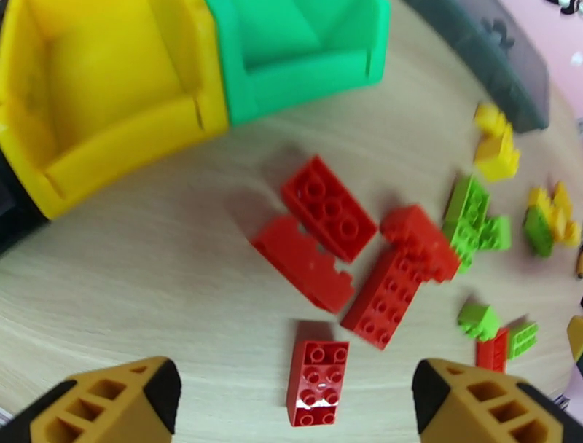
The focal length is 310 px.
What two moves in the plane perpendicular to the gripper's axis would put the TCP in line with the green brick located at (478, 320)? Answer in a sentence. It's 158 mm to the right and 88 mm down.
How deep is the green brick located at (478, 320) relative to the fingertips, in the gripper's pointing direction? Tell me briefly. About 98 mm.
